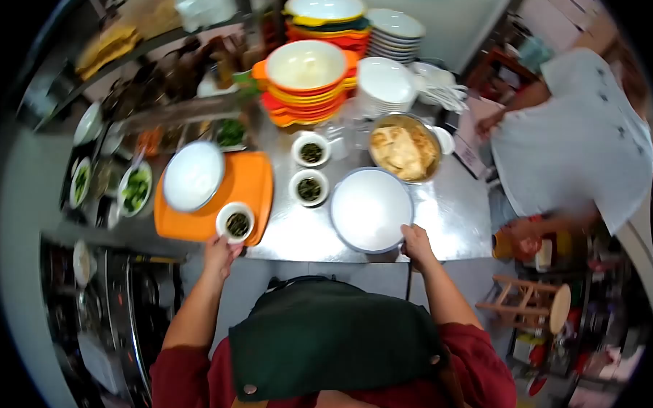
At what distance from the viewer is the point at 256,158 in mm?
582

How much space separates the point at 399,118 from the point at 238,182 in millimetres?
512

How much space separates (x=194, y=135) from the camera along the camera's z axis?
1.970ft

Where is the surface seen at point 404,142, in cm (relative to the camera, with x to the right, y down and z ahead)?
(20.5, -16.5, 55.0)

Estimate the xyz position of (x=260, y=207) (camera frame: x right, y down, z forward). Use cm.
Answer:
(-17.0, 0.7, 55.5)

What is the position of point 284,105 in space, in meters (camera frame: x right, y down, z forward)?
(-0.102, -0.238, 0.494)

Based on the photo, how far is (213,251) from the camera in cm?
43.8

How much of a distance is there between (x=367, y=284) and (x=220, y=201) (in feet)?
3.230

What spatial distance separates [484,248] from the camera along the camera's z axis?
56.0 cm

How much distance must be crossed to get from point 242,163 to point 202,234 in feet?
0.813

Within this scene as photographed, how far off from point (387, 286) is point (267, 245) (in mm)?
1099

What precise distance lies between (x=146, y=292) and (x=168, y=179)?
81.7 centimetres

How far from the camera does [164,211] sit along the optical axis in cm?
54.7

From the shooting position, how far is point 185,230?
1.918ft

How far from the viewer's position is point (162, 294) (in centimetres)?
89.1

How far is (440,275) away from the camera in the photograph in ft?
1.289

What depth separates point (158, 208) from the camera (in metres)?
0.534

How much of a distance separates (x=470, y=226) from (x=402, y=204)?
11.87 inches
